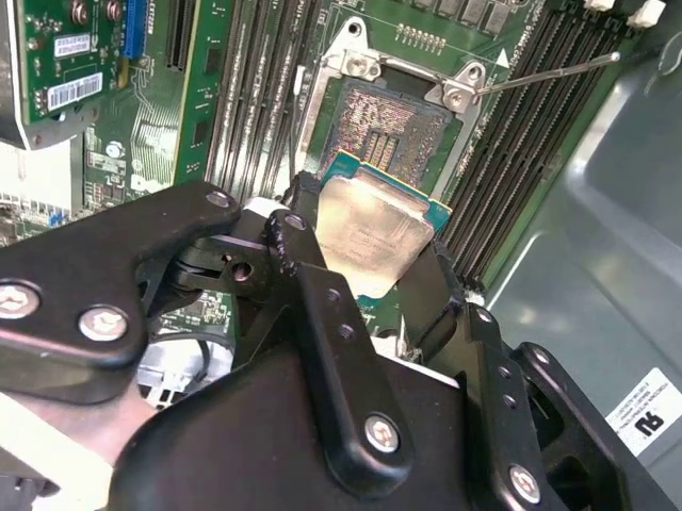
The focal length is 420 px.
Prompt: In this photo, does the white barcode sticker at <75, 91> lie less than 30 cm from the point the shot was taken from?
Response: yes

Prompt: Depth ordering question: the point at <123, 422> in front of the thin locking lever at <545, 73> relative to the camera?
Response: yes

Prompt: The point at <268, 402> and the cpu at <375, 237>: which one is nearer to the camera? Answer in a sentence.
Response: The point at <268, 402> is nearer.

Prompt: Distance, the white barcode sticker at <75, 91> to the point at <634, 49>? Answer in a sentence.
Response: That's roughly 22.3 cm.

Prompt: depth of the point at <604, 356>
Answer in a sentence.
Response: The camera is 16.1 cm from the point at <604, 356>.

